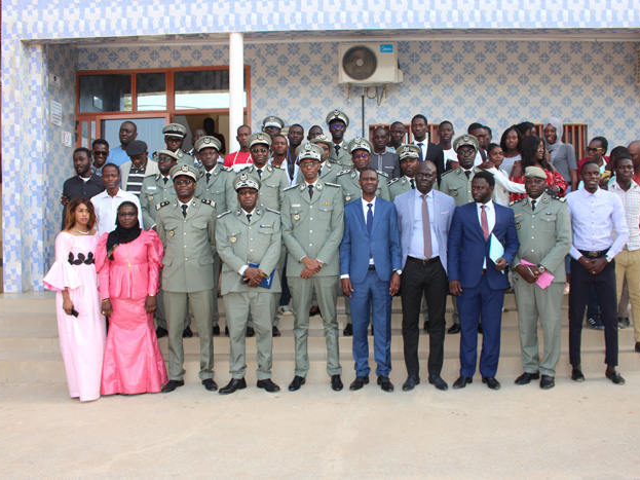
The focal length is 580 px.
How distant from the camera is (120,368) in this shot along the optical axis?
204 inches

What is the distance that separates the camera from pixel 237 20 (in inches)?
280

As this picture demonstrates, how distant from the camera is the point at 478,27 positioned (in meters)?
6.94

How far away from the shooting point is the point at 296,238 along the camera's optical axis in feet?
17.4

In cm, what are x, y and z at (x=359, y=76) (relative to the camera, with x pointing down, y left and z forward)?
(-243, -58, 858)

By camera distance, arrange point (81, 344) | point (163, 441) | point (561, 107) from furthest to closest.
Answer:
point (561, 107), point (81, 344), point (163, 441)

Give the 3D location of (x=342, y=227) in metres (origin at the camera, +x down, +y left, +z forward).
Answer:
(-0.11, -0.21, 5.27)

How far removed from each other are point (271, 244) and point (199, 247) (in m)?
0.67

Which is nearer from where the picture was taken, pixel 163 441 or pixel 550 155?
pixel 163 441

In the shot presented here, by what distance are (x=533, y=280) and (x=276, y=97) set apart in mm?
5355

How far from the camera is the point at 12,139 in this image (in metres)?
7.39

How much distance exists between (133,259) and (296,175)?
1993 mm

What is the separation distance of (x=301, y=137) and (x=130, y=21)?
2.60 metres

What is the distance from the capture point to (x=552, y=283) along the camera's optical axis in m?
5.15

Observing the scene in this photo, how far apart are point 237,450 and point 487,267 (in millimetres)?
2641

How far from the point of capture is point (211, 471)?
3.57 meters

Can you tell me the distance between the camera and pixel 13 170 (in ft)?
24.1

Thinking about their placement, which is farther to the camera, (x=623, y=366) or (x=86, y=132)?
(x=86, y=132)

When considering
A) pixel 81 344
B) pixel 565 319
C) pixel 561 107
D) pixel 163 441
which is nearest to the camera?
pixel 163 441

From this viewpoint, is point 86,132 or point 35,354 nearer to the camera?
point 35,354

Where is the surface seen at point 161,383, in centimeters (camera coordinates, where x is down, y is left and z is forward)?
(132, 145, 533)

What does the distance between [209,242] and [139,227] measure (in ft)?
2.12

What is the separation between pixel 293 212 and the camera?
5.35m
